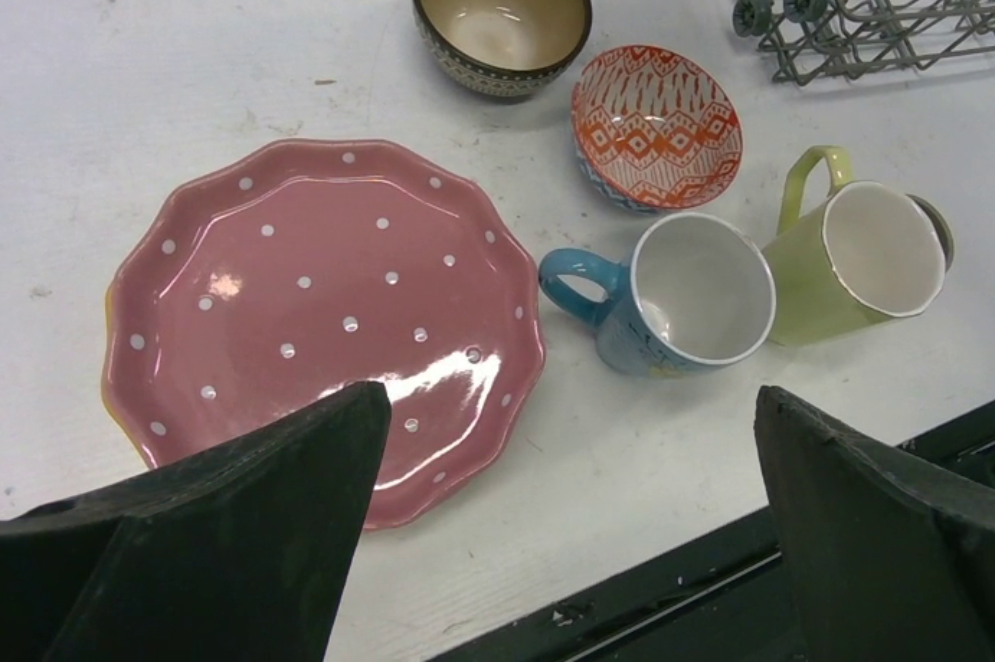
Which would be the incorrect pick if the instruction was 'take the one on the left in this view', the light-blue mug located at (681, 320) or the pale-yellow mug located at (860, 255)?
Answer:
the pale-yellow mug
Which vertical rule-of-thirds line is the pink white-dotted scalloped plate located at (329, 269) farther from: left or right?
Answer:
right
